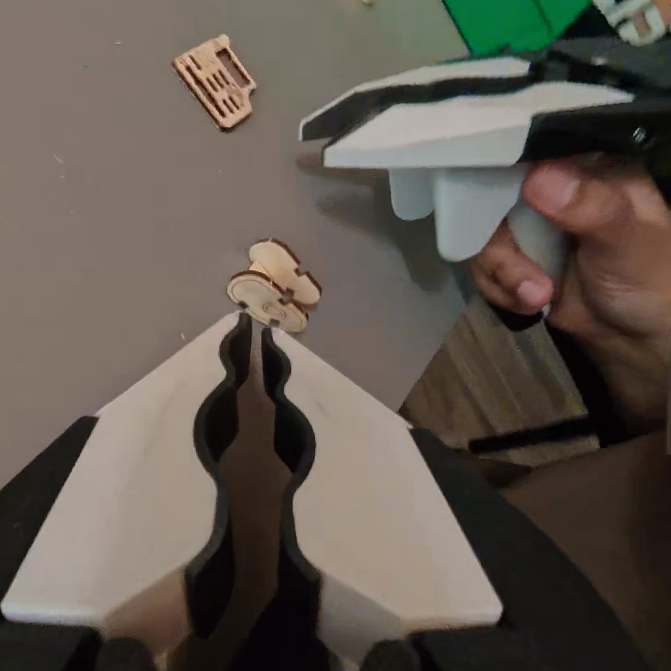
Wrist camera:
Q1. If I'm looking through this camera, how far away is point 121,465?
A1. 0.080 metres.

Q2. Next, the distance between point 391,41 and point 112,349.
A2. 0.282 metres.

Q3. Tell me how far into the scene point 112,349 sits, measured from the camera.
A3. 0.132 metres.

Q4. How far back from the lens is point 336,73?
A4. 0.270 metres.

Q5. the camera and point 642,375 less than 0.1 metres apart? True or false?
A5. False.

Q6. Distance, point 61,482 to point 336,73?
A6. 0.250 metres.

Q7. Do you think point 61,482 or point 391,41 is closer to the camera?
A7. Point 61,482.

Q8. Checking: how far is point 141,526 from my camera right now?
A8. 0.070 metres.

